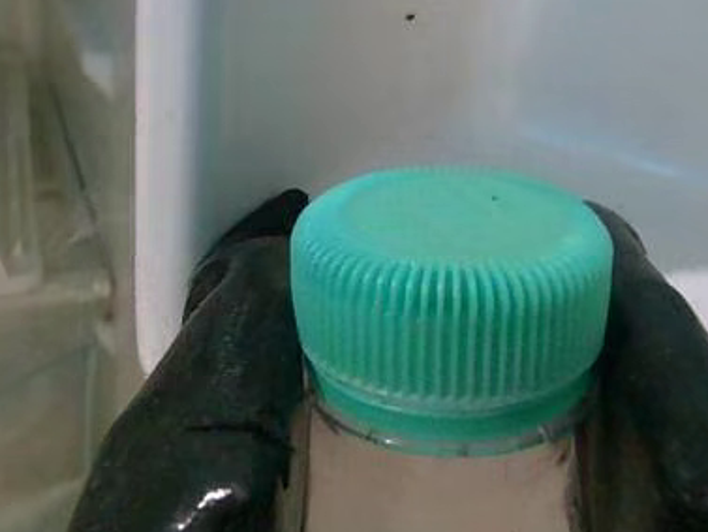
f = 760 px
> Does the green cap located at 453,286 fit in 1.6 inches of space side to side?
yes
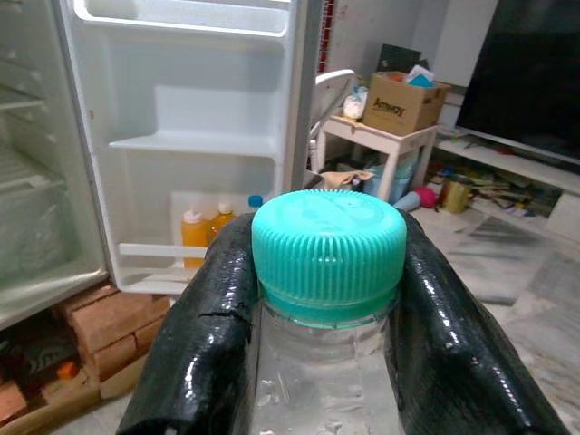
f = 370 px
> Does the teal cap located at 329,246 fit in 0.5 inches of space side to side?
no
